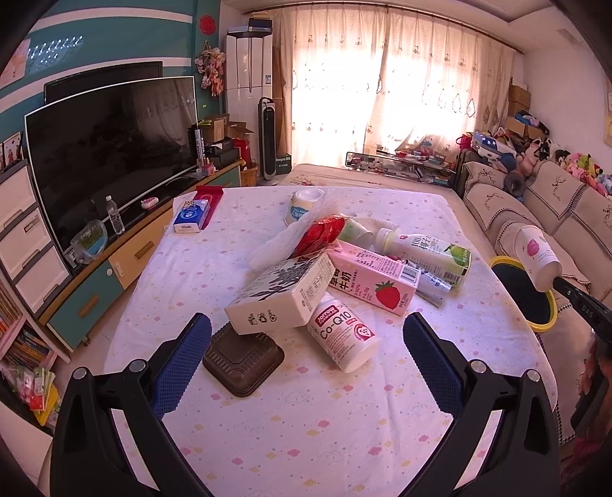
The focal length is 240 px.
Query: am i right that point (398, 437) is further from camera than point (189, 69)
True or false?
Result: False
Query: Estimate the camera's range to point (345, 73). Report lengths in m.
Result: 2.12
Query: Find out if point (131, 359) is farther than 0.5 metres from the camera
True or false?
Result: False
